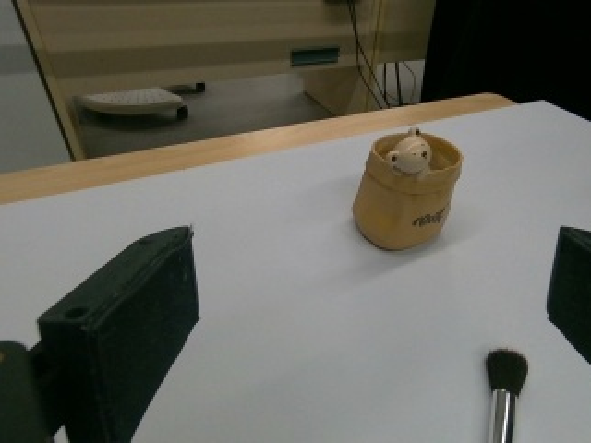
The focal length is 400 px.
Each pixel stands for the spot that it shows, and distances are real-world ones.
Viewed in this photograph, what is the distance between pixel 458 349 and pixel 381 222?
11.3 centimetres

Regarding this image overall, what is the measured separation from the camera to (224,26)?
137.2 cm

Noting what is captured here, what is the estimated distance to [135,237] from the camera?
0.348m

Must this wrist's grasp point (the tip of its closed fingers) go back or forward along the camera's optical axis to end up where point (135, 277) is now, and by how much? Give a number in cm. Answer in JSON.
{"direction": "back", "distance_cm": 3.9}

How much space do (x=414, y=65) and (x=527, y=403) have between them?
196.2cm

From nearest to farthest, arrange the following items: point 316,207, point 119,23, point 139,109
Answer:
point 316,207 → point 119,23 → point 139,109

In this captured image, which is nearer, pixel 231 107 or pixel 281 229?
pixel 281 229

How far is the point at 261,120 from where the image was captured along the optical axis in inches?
77.21

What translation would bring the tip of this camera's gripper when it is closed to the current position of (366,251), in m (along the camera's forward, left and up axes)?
(0.226, -0.041, -0.018)

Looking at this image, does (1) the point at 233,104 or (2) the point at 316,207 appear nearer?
(2) the point at 316,207

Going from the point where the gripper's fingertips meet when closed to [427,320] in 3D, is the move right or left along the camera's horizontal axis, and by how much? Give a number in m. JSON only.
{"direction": "right", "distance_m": 0.075}

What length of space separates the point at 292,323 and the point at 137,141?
1.680 metres

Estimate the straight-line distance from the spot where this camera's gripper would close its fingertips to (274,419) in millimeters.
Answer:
158

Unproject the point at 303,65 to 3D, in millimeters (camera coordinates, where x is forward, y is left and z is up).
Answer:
(1591, -36, 619)

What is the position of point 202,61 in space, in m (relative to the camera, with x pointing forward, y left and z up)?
(1.417, 0.319, 0.552)

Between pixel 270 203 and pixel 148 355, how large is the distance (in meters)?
0.317

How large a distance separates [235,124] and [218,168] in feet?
5.096

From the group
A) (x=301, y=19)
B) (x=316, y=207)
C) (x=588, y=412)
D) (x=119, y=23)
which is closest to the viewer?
(x=588, y=412)

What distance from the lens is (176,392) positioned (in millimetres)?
239

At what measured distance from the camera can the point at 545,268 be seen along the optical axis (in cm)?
32.5

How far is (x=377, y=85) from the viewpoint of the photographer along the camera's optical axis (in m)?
1.779

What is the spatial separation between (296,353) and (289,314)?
3.2cm

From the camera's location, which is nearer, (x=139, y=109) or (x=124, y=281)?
(x=124, y=281)

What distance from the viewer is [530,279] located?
1.031ft

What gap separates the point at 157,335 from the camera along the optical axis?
79 mm

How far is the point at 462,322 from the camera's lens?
28.0cm

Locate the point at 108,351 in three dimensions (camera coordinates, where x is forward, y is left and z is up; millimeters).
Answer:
(64, 29, -20)
